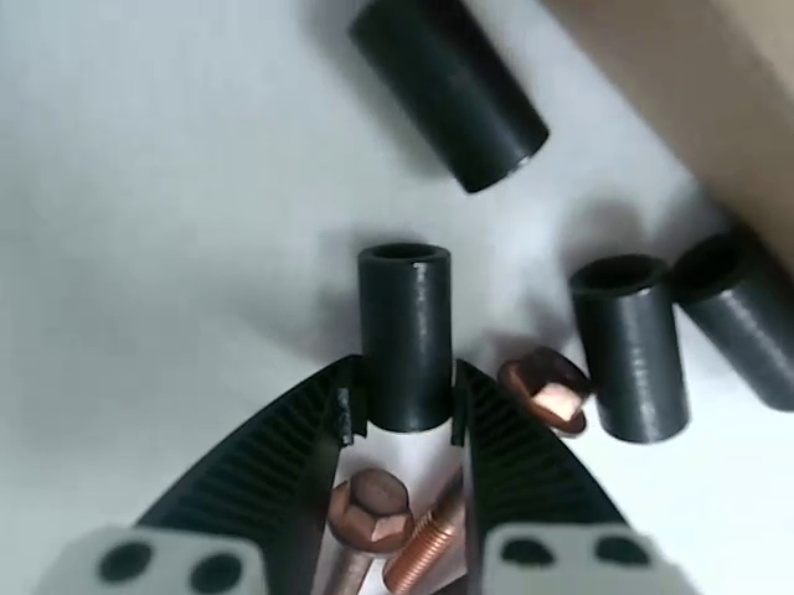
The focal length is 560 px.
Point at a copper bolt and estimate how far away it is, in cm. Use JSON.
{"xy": [370, 520], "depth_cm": 12.4}
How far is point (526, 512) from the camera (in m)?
0.086
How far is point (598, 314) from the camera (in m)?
0.108
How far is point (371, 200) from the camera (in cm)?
11.0
